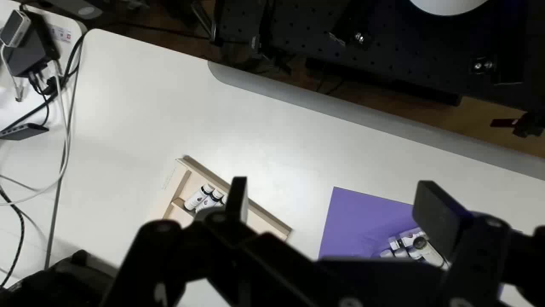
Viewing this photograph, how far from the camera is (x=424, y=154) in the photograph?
563mm

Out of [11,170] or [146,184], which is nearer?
[146,184]

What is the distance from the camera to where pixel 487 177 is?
542mm

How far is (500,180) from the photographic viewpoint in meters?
0.538

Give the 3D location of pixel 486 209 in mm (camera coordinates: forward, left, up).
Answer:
(549, -373, -95)

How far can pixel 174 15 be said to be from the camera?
1.553 meters

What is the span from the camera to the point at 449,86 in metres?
0.496

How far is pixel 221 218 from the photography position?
0.115 m

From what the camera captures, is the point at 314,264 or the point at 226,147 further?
the point at 226,147

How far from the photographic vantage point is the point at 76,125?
2.382 ft

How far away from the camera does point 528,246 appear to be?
111 mm

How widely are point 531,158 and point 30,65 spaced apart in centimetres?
100.5

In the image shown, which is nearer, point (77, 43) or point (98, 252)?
point (77, 43)

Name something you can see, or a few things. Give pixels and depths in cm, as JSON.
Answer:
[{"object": "white table", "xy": [273, 161], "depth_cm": 62.9}]

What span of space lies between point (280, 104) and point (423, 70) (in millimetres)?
253

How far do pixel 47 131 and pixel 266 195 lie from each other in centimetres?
54.6

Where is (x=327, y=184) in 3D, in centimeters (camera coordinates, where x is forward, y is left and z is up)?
(61.2, -10.5, -5.8)

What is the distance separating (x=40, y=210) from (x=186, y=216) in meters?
0.411
